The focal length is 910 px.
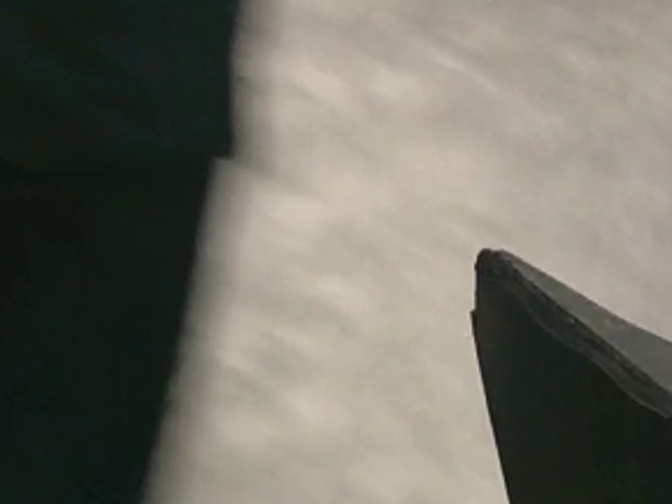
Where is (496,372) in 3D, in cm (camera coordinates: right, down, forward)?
(2.4, 1.8, 14.2)

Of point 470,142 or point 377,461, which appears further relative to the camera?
point 470,142

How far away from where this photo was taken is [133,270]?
0.30 meters

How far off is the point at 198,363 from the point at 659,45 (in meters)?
0.33

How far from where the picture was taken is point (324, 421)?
35.5cm

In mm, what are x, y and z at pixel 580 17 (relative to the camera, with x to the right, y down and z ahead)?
(122, -118, 460)

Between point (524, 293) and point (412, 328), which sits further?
point (412, 328)

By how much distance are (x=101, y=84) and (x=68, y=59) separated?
0.045 ft

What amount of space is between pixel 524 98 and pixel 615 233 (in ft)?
0.30

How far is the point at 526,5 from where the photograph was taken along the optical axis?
0.43 meters

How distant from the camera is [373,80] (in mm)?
371

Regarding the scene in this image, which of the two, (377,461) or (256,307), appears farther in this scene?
(377,461)

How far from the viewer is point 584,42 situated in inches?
18.21

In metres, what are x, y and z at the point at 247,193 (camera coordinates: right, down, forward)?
(-0.032, -0.022, 0.332)

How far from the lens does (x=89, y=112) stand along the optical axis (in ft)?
0.95

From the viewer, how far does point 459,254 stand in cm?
40.3

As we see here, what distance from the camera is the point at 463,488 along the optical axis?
1.327ft

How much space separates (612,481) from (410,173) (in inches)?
11.51

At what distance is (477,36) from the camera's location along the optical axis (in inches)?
16.19

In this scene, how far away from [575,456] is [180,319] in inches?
8.69

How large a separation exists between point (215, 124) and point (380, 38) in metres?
0.09

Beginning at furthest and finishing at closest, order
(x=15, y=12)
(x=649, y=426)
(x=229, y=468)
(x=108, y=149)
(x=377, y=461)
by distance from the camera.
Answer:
(x=377, y=461) > (x=229, y=468) > (x=108, y=149) > (x=15, y=12) > (x=649, y=426)

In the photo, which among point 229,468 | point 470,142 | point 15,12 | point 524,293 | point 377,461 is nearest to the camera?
point 524,293
